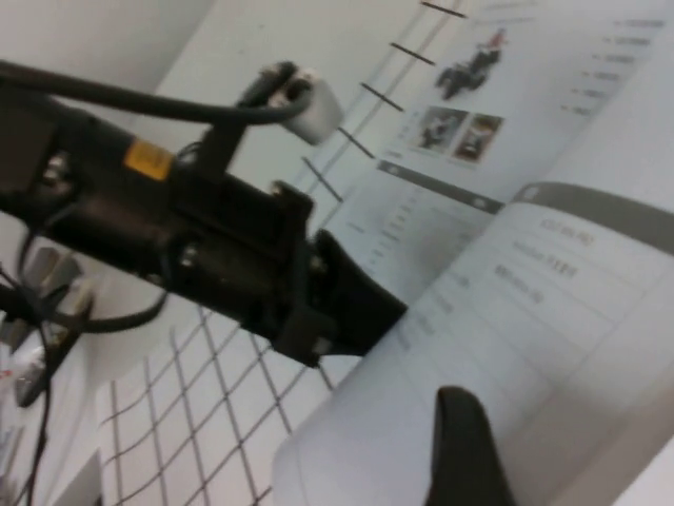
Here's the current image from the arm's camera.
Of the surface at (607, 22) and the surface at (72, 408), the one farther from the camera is the surface at (72, 408).
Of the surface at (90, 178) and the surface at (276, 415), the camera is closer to the surface at (90, 178).
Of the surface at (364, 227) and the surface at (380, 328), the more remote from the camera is the surface at (364, 227).
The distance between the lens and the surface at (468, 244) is 34 cm.
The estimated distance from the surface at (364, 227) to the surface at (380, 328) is 14 cm.
